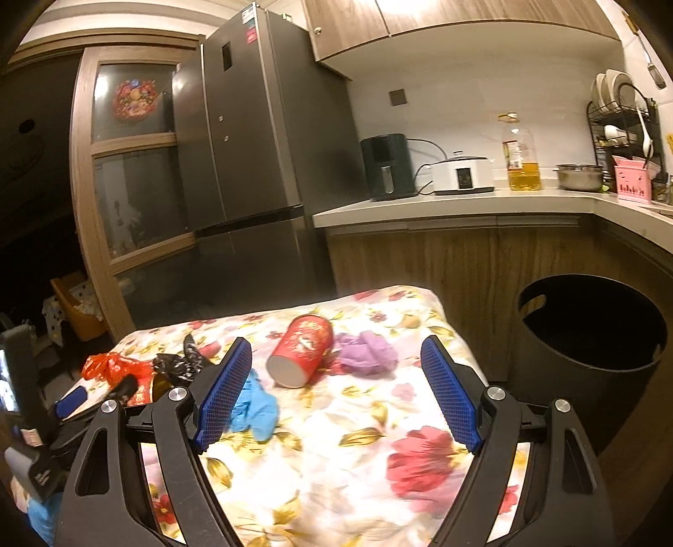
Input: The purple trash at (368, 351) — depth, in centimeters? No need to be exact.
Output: It's about 31cm away.
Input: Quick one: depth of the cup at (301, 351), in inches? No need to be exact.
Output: Roughly 11in from the viewpoint.
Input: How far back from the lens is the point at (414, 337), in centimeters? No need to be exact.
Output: Roughly 38cm from the viewpoint.
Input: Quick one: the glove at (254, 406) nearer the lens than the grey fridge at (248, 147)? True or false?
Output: true
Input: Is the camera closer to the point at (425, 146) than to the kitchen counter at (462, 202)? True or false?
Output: false
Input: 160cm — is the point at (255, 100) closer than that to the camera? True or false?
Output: true
